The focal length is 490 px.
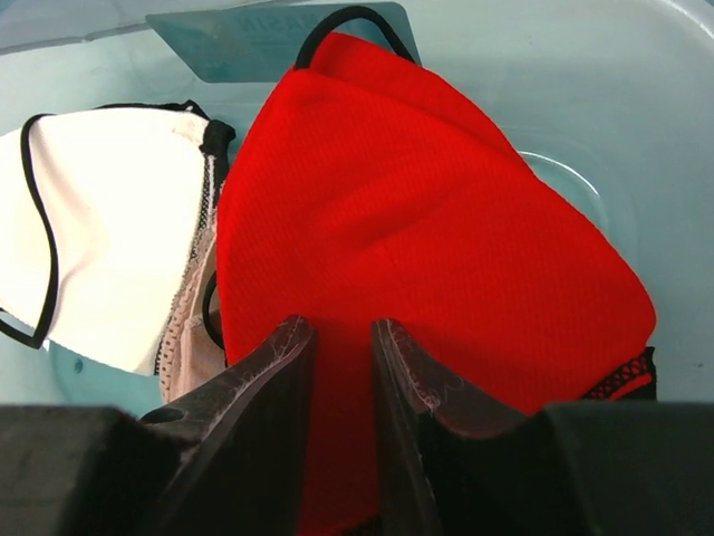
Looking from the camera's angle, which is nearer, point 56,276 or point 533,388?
point 533,388

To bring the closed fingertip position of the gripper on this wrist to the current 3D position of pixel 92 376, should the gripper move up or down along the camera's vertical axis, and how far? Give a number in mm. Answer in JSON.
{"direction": "down", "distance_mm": 45}

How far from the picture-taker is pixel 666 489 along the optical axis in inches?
1.20

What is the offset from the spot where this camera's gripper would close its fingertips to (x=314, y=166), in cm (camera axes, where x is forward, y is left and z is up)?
(0.3, 0.8, 5.0)

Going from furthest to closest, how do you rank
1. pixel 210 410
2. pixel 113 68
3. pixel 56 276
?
1. pixel 113 68
2. pixel 56 276
3. pixel 210 410

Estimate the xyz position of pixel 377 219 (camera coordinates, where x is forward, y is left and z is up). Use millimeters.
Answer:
(147, -6, 15)

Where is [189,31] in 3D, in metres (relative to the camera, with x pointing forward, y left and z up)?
(0.216, 0.076, 0.107)

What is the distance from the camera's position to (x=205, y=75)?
0.246 m

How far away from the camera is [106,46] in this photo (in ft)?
1.025

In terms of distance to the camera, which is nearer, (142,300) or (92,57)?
(142,300)

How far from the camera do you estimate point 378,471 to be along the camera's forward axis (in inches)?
4.99

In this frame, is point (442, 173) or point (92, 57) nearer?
point (442, 173)

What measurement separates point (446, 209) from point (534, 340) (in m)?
0.046

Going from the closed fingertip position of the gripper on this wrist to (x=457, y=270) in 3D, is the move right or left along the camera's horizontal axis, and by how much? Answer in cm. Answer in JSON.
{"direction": "right", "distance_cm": 3.5}

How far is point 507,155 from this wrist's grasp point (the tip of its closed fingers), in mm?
78

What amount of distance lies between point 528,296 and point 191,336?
125mm

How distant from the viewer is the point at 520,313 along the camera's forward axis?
5.49 inches

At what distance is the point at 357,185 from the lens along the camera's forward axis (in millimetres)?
150

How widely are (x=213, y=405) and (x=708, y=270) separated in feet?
0.645

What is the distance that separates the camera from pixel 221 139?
20.9cm

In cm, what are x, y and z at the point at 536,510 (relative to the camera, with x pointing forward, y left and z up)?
(3.5, -1.3, -1.8)

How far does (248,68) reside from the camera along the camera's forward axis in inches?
9.08

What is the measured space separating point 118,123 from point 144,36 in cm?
10.9

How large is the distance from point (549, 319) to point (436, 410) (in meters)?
0.075

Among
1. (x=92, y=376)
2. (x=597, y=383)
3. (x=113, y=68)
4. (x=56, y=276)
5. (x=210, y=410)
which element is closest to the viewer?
(x=210, y=410)

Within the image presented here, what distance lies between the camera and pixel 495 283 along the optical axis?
0.142 meters

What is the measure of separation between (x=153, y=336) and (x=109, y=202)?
6.7cm
